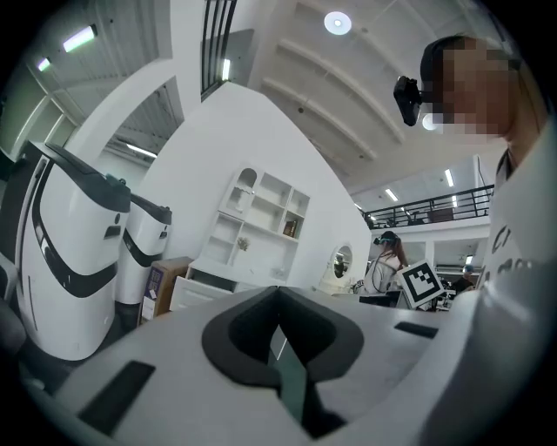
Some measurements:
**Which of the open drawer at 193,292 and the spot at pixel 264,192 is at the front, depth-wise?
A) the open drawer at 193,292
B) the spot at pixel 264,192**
A)

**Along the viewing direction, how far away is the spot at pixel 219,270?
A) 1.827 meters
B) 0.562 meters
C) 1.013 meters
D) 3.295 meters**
C)

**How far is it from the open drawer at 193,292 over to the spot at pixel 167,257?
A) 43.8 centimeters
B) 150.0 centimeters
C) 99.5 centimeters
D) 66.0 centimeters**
C)

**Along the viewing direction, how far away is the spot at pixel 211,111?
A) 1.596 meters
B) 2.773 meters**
A)

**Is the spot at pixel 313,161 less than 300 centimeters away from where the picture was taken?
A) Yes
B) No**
A)

